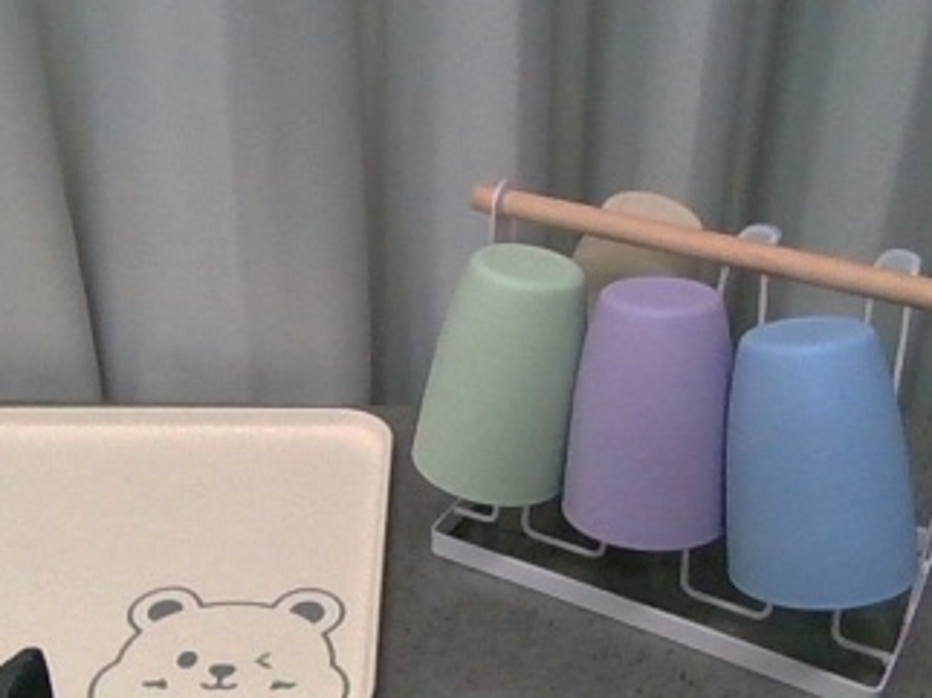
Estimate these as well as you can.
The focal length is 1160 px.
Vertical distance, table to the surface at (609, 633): 0.000 meters
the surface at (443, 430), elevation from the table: 0.087 meters
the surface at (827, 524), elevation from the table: 0.100 meters
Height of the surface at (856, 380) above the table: 0.153 meters
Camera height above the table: 0.369 meters
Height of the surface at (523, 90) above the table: 0.203 meters
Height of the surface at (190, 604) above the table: 0.000 meters
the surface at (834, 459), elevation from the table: 0.125 meters
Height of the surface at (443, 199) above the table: 0.136 meters
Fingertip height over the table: 0.299 meters
